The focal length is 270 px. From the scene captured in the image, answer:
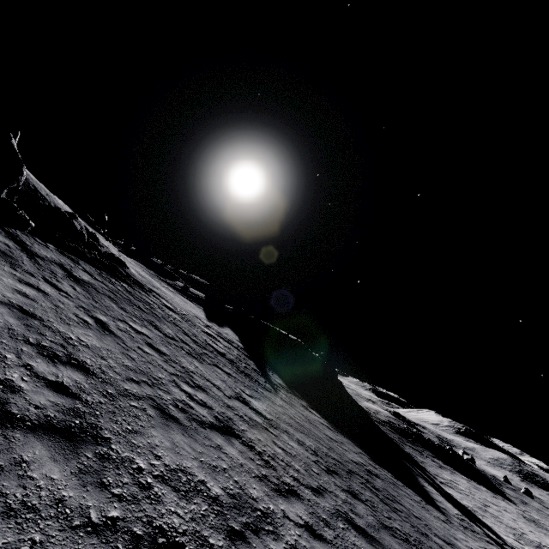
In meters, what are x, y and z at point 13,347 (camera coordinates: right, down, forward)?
(-4.99, 1.40, 5.25)

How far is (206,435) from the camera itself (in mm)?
6719

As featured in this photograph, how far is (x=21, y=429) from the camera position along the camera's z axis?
12.5 ft

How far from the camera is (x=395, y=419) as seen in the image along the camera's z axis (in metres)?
52.3

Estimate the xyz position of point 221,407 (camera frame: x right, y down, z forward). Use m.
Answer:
(-1.71, 4.32, 8.88)

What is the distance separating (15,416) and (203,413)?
4.54 metres

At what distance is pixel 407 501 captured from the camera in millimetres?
12344

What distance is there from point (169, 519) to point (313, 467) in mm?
6538

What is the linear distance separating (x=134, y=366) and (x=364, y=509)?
830cm

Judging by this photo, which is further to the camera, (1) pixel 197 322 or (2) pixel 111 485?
(1) pixel 197 322

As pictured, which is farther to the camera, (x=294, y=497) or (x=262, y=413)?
(x=262, y=413)

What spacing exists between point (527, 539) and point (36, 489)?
32.4m

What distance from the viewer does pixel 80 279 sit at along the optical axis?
1201cm

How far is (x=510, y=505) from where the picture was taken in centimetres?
3394

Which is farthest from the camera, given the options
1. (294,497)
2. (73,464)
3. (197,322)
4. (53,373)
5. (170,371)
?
(197,322)

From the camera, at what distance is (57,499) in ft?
10.7

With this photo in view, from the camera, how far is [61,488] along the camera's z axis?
3.41 metres

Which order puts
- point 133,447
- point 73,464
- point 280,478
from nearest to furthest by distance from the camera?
point 73,464, point 133,447, point 280,478

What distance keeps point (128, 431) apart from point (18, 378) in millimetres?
2030

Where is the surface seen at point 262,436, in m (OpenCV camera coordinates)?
(-0.40, 5.20, 8.83)

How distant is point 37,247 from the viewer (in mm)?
12172

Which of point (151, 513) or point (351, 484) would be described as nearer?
point (151, 513)

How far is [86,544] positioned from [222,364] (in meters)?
11.3
